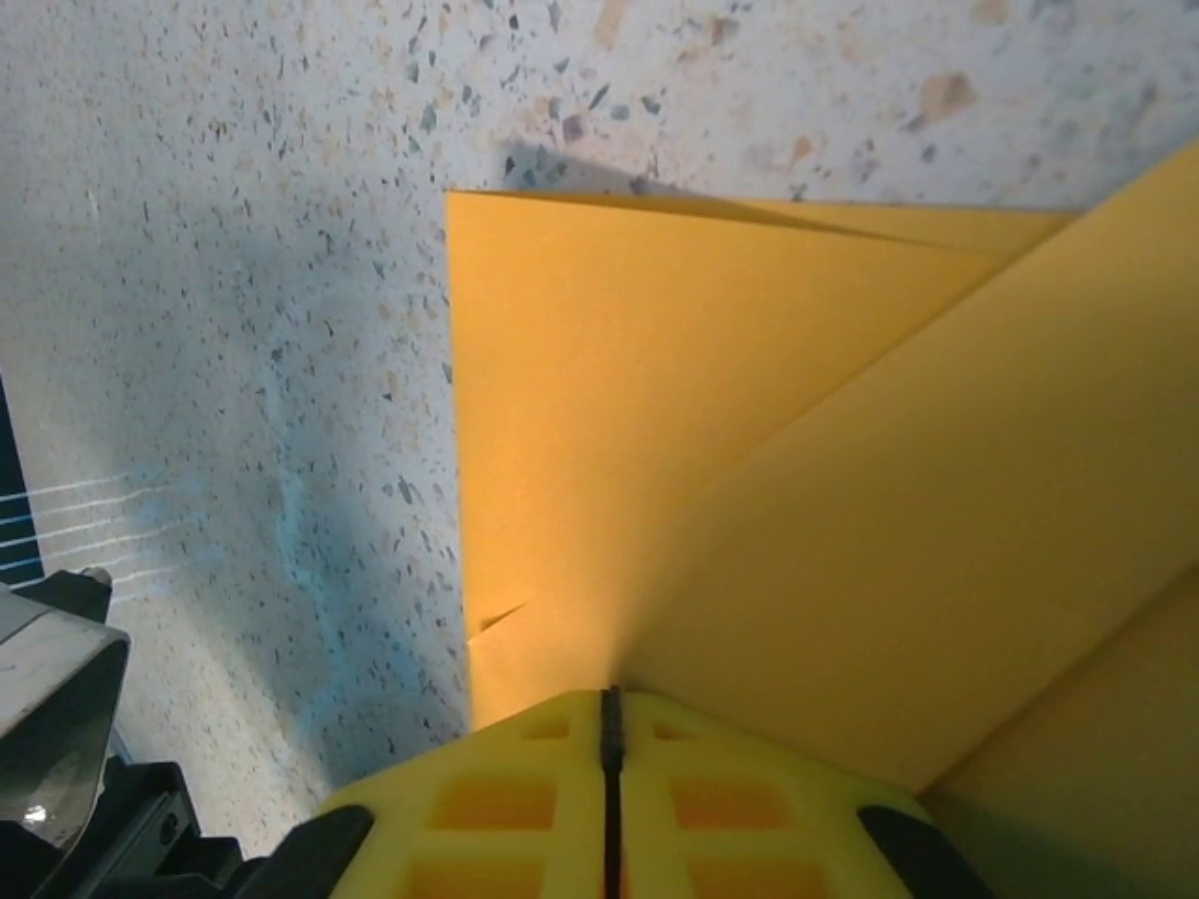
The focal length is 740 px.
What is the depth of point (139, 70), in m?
0.179
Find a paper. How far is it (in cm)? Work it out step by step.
Position in the image: (759, 515)
Edges: (823, 208), (850, 767)
Span in the image = √((850 - 823)² + (767 - 208)²) = 560 px
Actual span ≈ 5.1 cm
Depth = focal length · actual span / span in the image = 740 · 5.1 / 560 = 6.7 cm
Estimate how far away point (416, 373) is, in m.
0.115
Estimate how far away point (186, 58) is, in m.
0.157
